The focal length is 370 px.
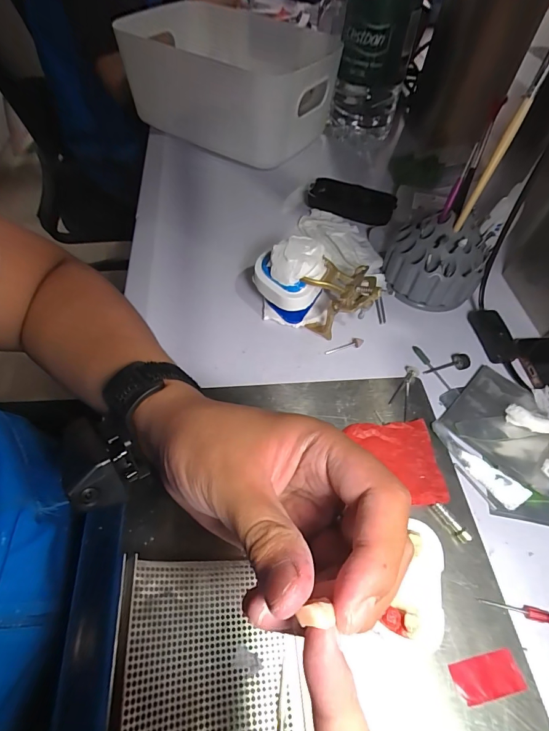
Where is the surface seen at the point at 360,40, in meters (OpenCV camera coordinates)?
(0.117, -0.436, 0.529)

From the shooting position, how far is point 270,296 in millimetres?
356

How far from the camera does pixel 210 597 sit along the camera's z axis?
0.731 feet

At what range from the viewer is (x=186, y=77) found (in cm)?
50.6

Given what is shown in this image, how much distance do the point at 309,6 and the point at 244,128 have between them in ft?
2.583

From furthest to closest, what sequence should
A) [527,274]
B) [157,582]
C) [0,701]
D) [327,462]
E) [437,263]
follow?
[527,274] > [437,263] > [0,701] > [157,582] > [327,462]

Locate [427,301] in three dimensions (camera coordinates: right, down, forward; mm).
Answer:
(165, -67, 402)

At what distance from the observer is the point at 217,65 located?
48.0cm

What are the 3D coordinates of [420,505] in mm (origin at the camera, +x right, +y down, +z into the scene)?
(115, 111, 283)

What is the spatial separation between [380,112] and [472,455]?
1.760ft

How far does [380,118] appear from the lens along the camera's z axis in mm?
593

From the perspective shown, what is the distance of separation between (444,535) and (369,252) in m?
0.316

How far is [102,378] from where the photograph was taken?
25.5 cm

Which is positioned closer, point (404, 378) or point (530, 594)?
point (530, 594)

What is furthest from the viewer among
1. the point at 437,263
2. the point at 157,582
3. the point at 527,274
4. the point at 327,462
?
the point at 527,274

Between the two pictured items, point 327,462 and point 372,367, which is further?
point 372,367

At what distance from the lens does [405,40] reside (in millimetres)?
526

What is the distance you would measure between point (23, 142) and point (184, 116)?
6.417 ft

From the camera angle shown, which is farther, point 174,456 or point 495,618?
point 495,618

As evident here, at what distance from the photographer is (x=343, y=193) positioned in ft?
1.663

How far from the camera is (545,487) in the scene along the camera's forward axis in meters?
0.292

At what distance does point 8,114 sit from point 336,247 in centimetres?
219.1

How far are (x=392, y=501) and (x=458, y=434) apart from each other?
0.728 ft
